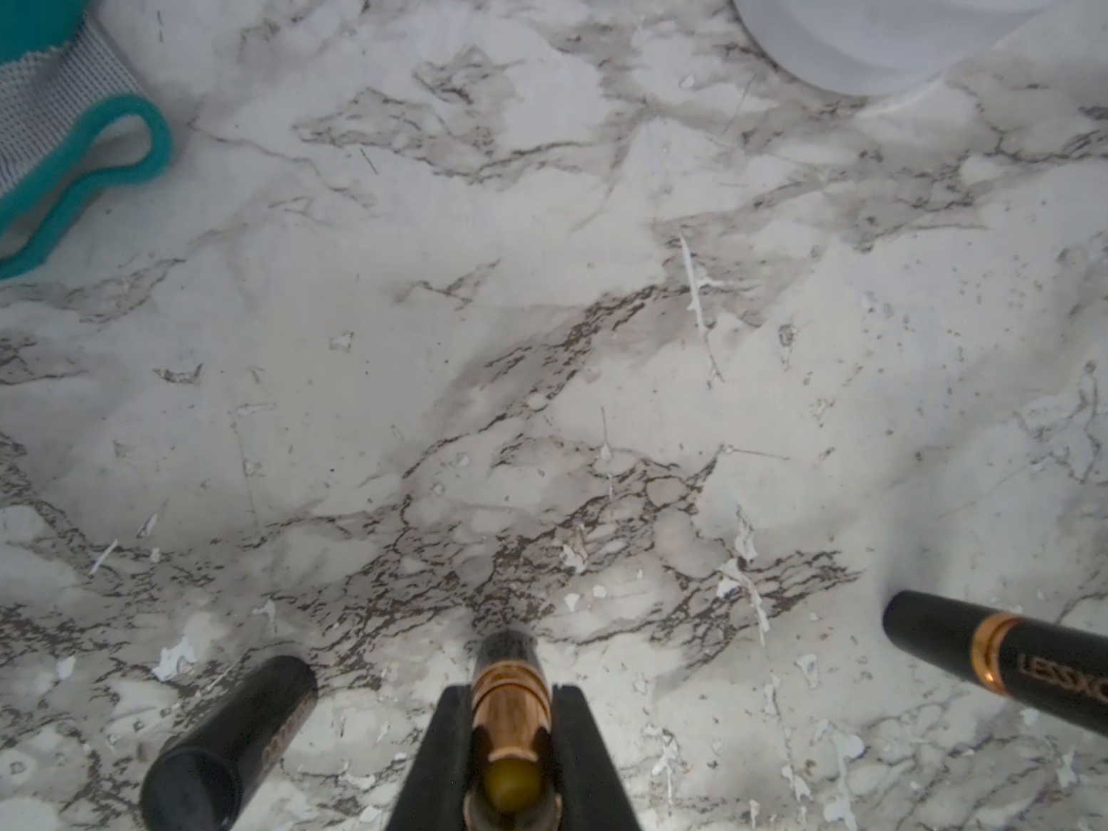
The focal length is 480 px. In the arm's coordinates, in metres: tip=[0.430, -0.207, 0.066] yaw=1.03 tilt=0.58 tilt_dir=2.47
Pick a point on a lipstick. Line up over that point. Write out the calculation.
Lipstick: pixel (512, 715)
Going straight down, the gripper lands at: (502, 705)
Offset right in the picture ≈ 0.001 m
Offset up in the picture ≈ 0.001 m
Picture right, in the arm's axes = (cos(yaw), sin(yaw)) = (cos(1.03), sin(1.03)) = (0.515, 0.857)
Picture up, in the arm's axes = (-sin(yaw), cos(yaw)) = (-0.857, 0.515)
Move = offset right * picture right + offset up * picture up = 0.001 * (0.515, 0.857) + 0.001 * (-0.857, 0.515) = (0.000, 0.001) m
Goal = tip + move = (0.430, -0.207) + (0.000, 0.001) = (0.430, -0.206) m
Length of the move = sqrt(0.000^2 + 0.001^2) = 0.001 m
Already lined up (within 0.02 m)? 0.001 < 0.02, so yes
